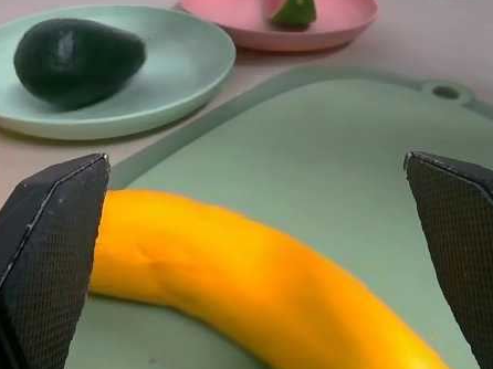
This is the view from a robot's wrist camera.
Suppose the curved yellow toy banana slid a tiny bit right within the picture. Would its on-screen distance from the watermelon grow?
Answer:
no
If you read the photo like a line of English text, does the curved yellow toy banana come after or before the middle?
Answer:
before
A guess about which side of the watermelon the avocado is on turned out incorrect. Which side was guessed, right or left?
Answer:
right
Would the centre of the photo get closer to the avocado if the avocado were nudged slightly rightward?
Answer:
yes
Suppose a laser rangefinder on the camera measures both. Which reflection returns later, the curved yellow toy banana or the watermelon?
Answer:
the watermelon
